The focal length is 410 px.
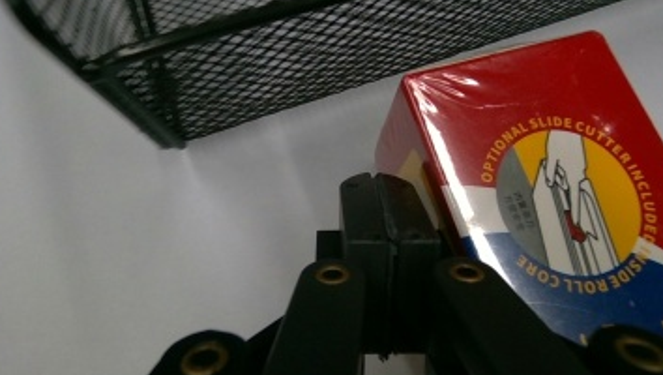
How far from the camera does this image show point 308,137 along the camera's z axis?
144 mm

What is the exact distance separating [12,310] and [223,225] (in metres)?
0.069

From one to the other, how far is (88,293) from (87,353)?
0.70 inches

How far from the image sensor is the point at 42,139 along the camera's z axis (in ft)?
0.468

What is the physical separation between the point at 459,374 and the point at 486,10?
0.338 feet

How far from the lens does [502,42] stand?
0.506 feet

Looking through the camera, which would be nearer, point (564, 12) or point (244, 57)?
point (244, 57)

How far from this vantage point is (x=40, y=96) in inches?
5.78

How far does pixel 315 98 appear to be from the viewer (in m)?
0.144

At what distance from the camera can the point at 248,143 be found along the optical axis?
143 mm

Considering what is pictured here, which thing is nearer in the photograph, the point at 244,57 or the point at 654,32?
the point at 244,57

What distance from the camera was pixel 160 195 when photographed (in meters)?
0.138

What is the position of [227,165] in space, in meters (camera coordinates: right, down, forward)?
(-0.036, -0.008, 0.141)

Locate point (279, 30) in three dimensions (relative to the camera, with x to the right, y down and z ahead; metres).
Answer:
(-0.012, -0.036, 0.094)

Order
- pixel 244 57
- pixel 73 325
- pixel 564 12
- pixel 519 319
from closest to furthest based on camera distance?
pixel 519 319 → pixel 244 57 → pixel 73 325 → pixel 564 12

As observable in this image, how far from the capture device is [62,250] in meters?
0.133

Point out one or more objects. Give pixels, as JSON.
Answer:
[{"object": "red box", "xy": [560, 179]}]

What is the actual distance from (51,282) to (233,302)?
0.059 meters
